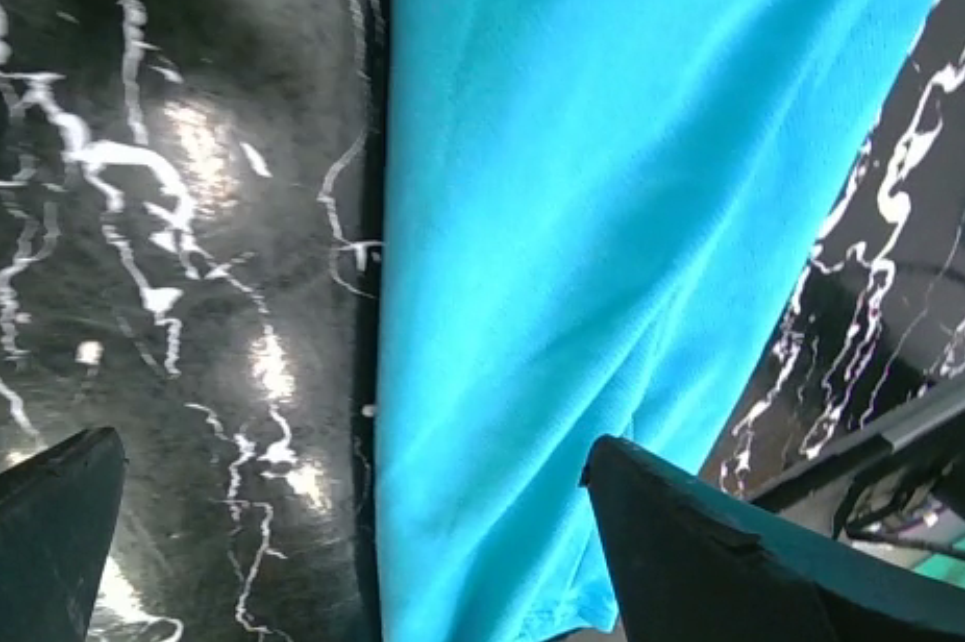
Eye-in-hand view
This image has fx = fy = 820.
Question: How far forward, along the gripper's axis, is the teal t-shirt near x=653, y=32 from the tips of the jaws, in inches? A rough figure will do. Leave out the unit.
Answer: 3

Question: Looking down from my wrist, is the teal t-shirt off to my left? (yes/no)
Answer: No.

